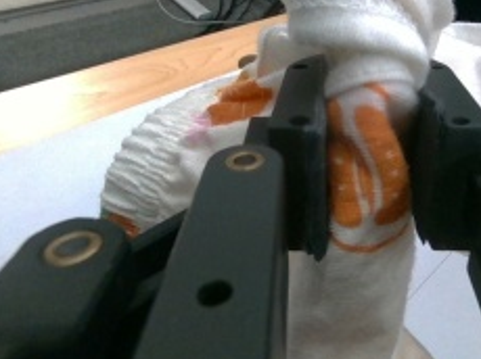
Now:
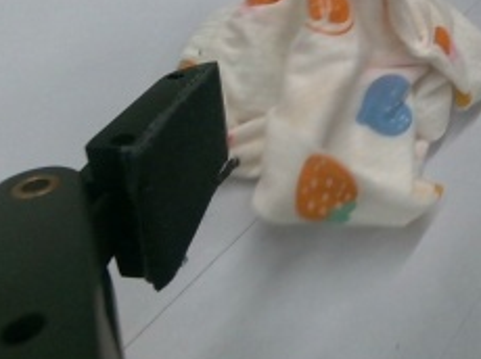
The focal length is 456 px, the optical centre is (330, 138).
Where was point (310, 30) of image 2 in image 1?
[381, 258]
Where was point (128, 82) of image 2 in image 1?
hidden
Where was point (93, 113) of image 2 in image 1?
hidden
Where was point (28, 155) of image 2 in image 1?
hidden
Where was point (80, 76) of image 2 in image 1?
hidden
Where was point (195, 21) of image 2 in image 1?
hidden
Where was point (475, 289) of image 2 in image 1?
out of view
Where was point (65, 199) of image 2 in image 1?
on the gripper
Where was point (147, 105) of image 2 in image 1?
on the gripper
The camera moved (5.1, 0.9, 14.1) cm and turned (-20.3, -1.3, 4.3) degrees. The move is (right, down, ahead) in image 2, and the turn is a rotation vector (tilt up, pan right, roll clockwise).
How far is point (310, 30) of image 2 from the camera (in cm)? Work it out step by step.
Same point in image 1: (381, 258)
Lens distortion: small
Without the rotation = (381, 258) rotated by (20.3, 1.3, -4.3) degrees = (393, 89)
Shift in x = 393 - 310 = 83 px
Pixels from centre = 393 - 330 = 63 px
Depth = (focal length × move right - pixels from centre × move ahead) / shift = (456 × 5.1 - 63 × 14.1) / 83 = (2325.6 - 888.3) / 83 = 1437.3 / 83 = 17.3 cm
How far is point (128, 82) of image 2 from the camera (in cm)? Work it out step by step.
Same point in image 1: hidden, so can't triangulate
Estimated depth ≈ 21.0 cm
